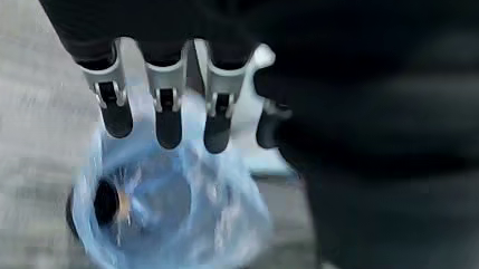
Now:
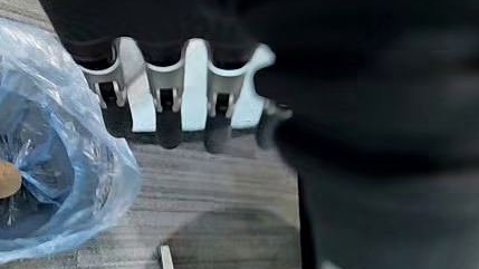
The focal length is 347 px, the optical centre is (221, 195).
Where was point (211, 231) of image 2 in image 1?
[283, 262]
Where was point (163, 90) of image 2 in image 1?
on the gripper
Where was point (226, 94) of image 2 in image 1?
on the gripper
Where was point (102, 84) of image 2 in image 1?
on the gripper
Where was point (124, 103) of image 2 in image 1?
on the gripper
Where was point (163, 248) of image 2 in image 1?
out of view
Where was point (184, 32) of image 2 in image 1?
on the gripper
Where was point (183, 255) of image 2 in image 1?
out of view
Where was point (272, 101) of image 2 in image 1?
on the gripper
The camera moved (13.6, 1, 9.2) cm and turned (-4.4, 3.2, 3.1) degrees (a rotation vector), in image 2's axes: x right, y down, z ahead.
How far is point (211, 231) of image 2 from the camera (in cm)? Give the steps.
Match in image 1: (283, 262)
Lens distortion: small
Corrected for the turn = (283, 262) rotated by (4.4, -3.2, -3.1) degrees = (265, 231)
Shift in x = 265 - 211 = 54 px
Pixels from centre = 265 - 221 = 44 px
Depth = (focal length * move right - pixels from centre * move ahead) / shift = (347 * 13.6 - 44 * 9.2) / 54 = (4719.2 - 404.8) / 54 = 4314.4 / 54 = 79.9 cm
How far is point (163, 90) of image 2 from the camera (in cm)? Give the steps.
Match in image 1: it moves with the camera, so can't triangulate
Depth by eye ~ 15.7 cm
